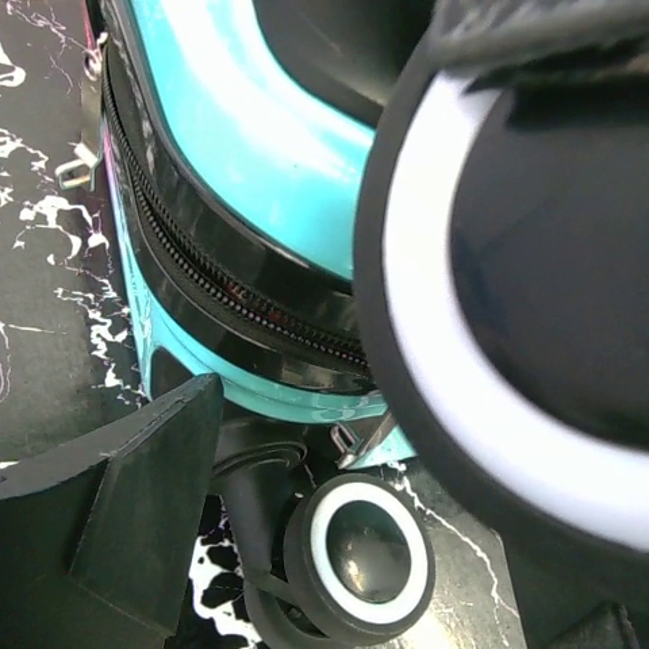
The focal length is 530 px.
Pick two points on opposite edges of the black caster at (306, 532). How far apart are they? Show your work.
Actual span ≈ 5.9 cm
Edge pixels: (239, 551), (407, 504)
Span in pixels = √((407 - 239)² + (551 - 504)²) = 174 px
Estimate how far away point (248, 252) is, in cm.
10.7
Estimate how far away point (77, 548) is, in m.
0.072
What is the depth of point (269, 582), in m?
0.169
